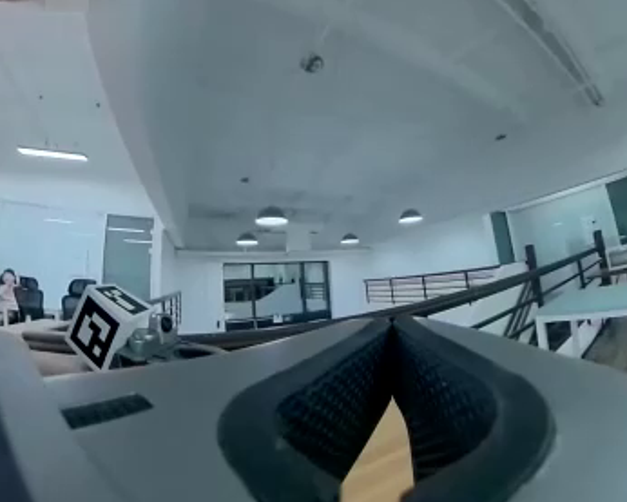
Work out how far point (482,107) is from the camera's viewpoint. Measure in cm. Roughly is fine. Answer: 333 cm
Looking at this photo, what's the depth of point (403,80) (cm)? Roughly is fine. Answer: 292 cm
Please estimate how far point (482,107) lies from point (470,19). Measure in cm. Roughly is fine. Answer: 191 cm
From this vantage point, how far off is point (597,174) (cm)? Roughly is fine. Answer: 296 cm
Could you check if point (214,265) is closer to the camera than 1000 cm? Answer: yes
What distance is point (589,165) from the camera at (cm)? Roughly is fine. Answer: 305 cm
